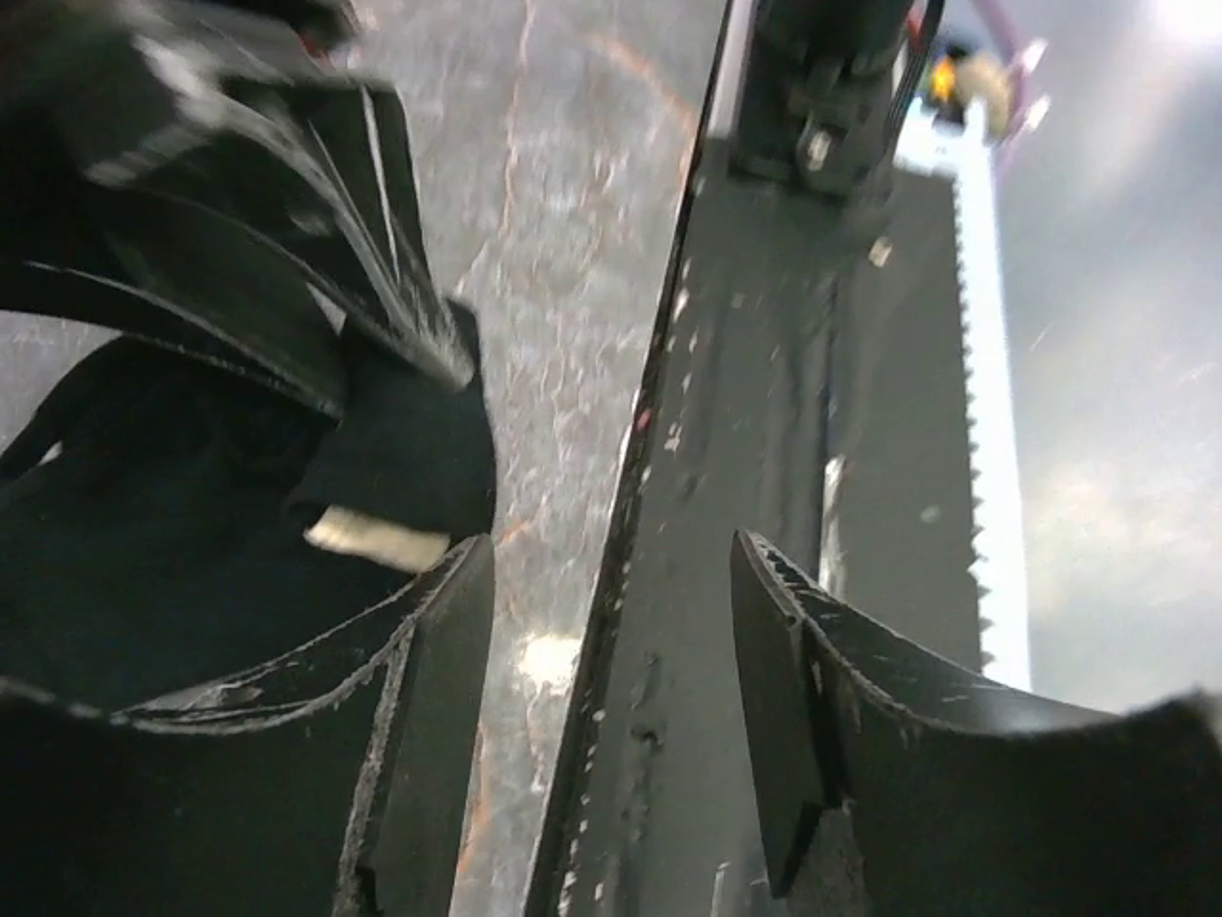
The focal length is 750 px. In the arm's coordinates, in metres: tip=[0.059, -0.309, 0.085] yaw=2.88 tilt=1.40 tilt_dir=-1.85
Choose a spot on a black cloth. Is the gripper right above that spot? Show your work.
Black cloth: pixel (159, 568)
Where the gripper would land: (587, 657)
Gap right in the image ≈ -0.115 m
Gap up in the image ≈ 0.016 m
Image right, in the arm's axes = (cos(yaw), sin(yaw)) = (cos(2.88), sin(2.88)) = (-0.966, 0.259)
Image up, in the arm's axes = (-sin(yaw), cos(yaw)) = (-0.259, -0.966)
Move = gap right × image right + gap up × image up = -0.115 × (-0.966, 0.259) + 0.016 × (-0.259, -0.966) = (0.107, -0.045) m
Target = tip + move = (0.059, -0.309) + (0.107, -0.045) = (0.166, -0.354) m
Length of the move = √(0.107² + (-0.045)²) = 0.116 m
Lined up (within 0.02 m)? 0.116 ≥ 0.02, so no
